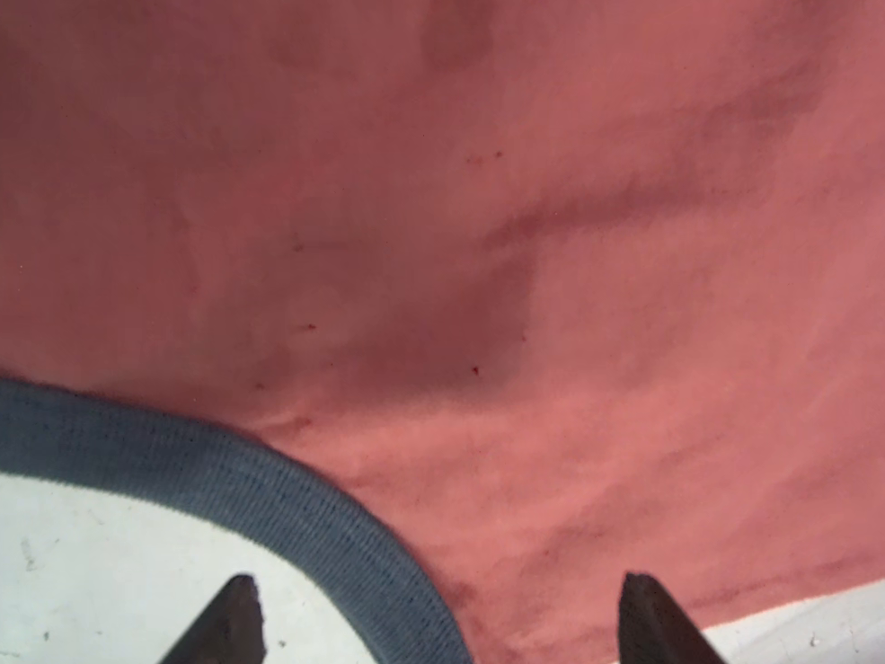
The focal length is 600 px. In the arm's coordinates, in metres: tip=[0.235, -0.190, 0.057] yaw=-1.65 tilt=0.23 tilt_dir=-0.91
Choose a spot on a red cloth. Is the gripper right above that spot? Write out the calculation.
Red cloth: at (681, 143)
Where the gripper would land: (422, 455)
Error right in the image ≈ 0.049 m
Error up in the image ≈ 0.063 m
Image right, in the arm's axes = (cos(yaw), sin(yaw)) = (cos(-1.65), sin(-1.65)) = (-0.079, -0.997)
Image up, in the arm's axes = (-sin(yaw), cos(yaw)) = (0.997, -0.079)
Move = error right · image right + error up · image up = 0.049 · (-0.079, -0.997) + 0.063 · (0.997, -0.079) = (0.059, -0.054) m
Target = tip + move = (0.235, -0.190) + (0.059, -0.054) = (0.294, -0.244) m
Length of the move = √(0.059² + (-0.054)²) = 0.080 m
Lined up (within 0.02 m)? 0.080 ≥ 0.02, so no
